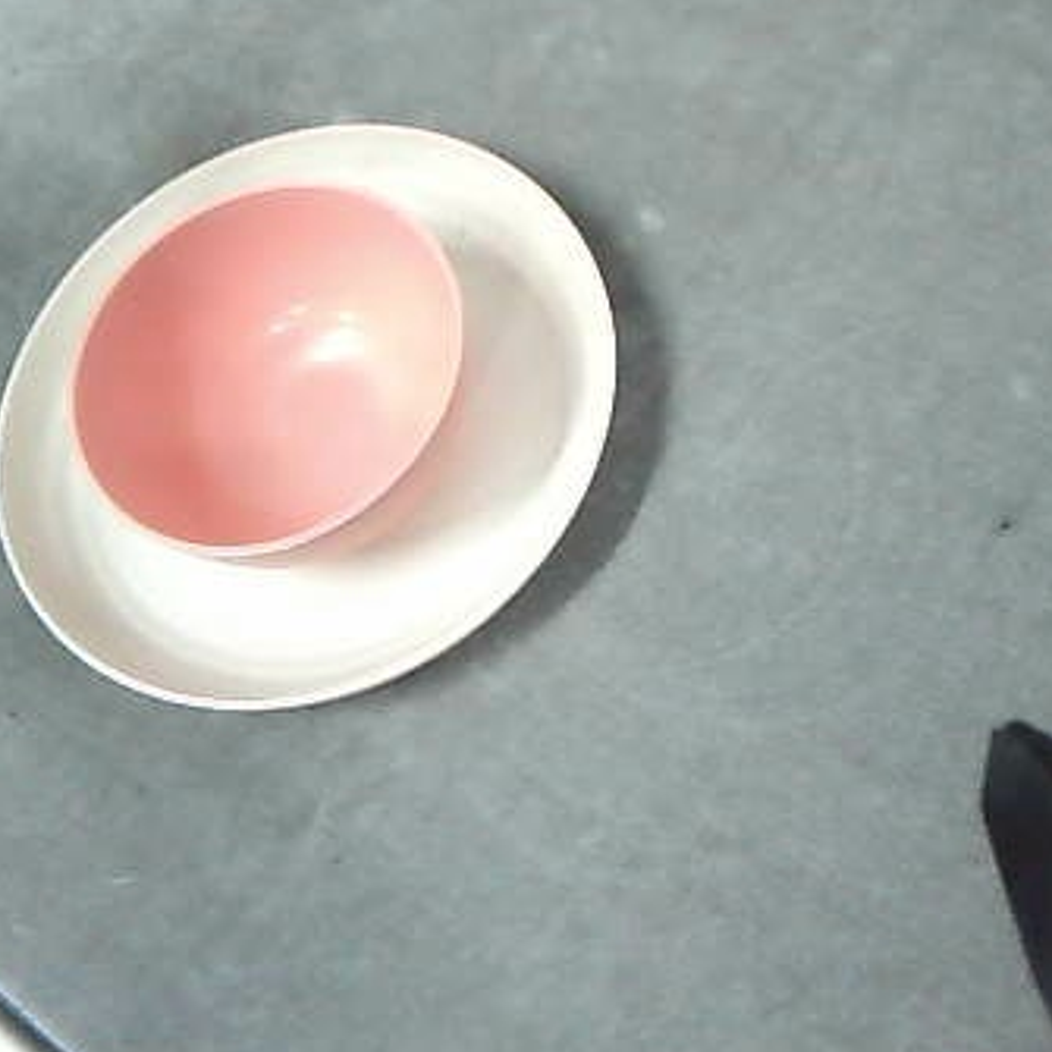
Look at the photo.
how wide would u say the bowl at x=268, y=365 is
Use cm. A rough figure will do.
around 12 cm
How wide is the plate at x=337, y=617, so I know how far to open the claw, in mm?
around 203 mm
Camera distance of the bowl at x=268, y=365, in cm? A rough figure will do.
around 46 cm
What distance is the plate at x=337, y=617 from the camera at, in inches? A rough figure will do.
around 16 in
